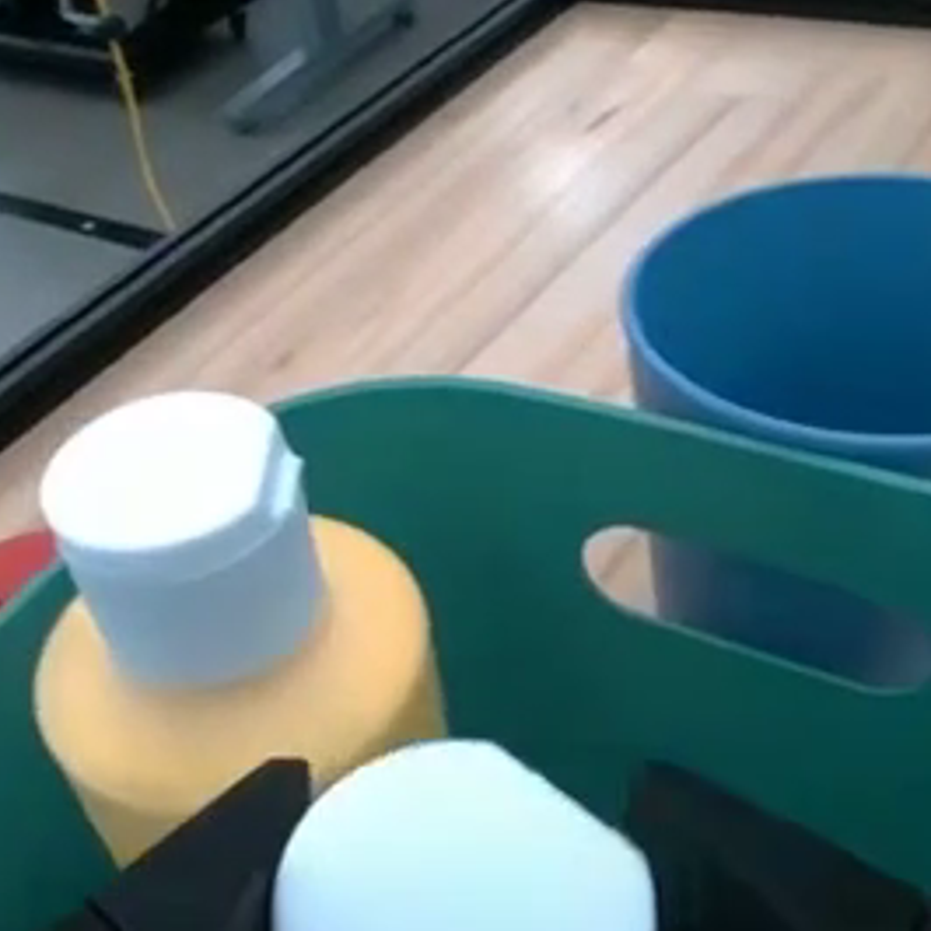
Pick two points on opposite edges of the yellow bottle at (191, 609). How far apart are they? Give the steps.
True size ≈ 4.4 cm
Endpoints: (41, 667), (374, 539)
Size in pixels = √((374 - 41)² + (667 - 539)²) = 357 px
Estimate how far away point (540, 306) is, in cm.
42.7
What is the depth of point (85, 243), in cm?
230.5
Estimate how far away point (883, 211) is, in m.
0.222
